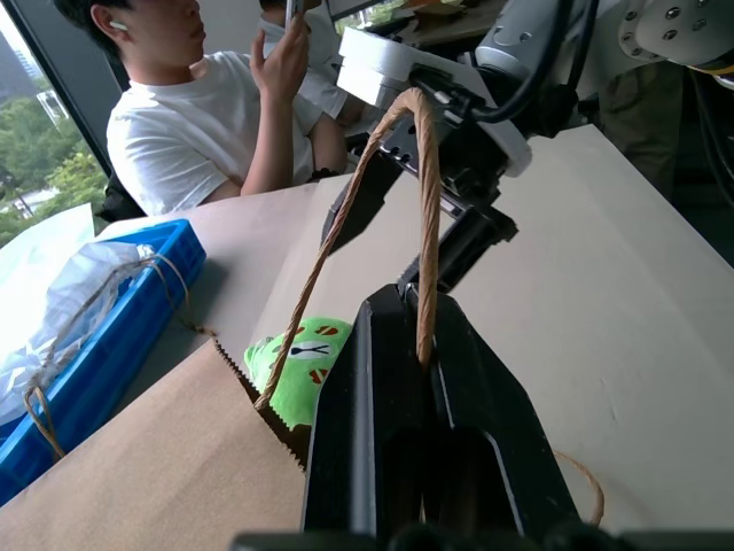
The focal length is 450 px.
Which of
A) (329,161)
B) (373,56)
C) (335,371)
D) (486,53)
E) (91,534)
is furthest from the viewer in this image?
(329,161)

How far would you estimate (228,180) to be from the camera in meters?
0.828

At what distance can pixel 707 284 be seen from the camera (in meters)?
0.312

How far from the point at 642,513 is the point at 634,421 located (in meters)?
0.052

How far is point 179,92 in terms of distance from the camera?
2.679 feet

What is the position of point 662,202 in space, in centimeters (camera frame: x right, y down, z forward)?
(26.2, -6.9, 39.9)

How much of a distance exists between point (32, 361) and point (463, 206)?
0.343m

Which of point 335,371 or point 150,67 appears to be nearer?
point 335,371

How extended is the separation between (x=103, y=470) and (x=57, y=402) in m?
0.216

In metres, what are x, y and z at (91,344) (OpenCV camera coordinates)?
(-0.226, 0.053, 0.370)

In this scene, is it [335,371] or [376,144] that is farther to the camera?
[376,144]

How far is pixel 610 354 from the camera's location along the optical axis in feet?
0.953

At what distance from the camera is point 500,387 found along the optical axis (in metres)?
0.066

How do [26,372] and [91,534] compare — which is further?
[26,372]

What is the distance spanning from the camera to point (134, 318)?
1.370 ft

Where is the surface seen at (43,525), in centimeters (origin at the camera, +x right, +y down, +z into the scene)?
(-11.0, 8.3, 15.3)

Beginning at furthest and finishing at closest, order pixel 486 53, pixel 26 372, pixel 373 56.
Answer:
pixel 26 372 → pixel 486 53 → pixel 373 56

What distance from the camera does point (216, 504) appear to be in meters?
0.127

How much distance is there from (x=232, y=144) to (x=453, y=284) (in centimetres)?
75.4

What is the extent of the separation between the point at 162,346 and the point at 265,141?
1.577ft

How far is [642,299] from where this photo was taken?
31.9cm

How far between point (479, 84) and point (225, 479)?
0.608ft

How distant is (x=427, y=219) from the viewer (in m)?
0.074
